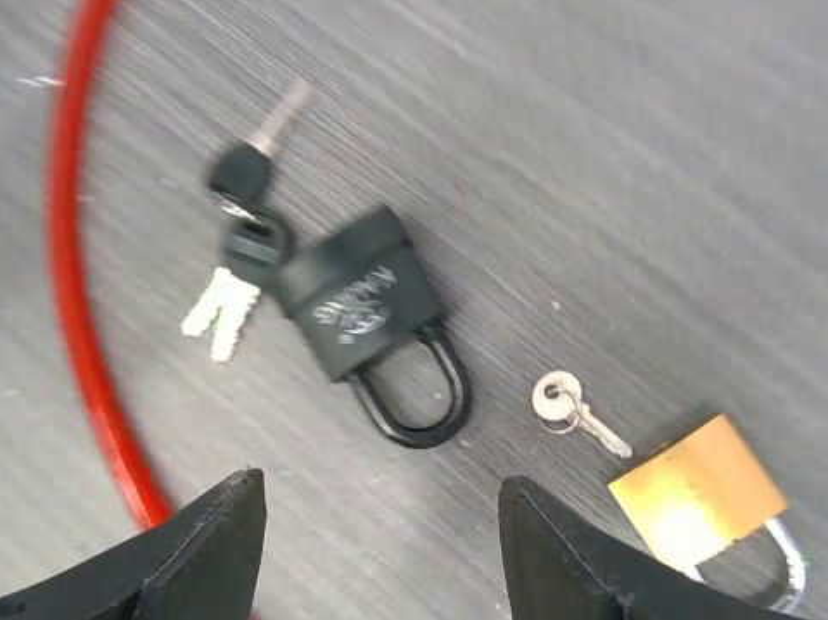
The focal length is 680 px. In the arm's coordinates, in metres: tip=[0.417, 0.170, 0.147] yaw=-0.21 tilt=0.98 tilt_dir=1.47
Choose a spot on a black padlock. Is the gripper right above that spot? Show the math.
Black padlock: pixel (358, 294)
Spot straight below the gripper: (436, 481)
Error right in the picture: about -0.025 m
Error up in the picture: about 0.068 m
Picture right, in the arm's axes = (cos(yaw), sin(yaw)) = (cos(-0.21), sin(-0.21)) = (0.978, -0.208)
Picture up, in the arm's axes = (-sin(yaw), cos(yaw)) = (0.208, 0.978)
Move = error right * picture right + error up * picture up = -0.025 * (0.978, -0.208) + 0.068 * (0.208, 0.978) = (-0.010, 0.072) m
Goal = tip + move = (0.417, 0.170) + (-0.010, 0.072) = (0.407, 0.242) m
Distance to move = sqrt((-0.010)^2 + 0.072^2) = 0.073 m
Lined up (within 0.02 m)? 0.073 >= 0.02, so no
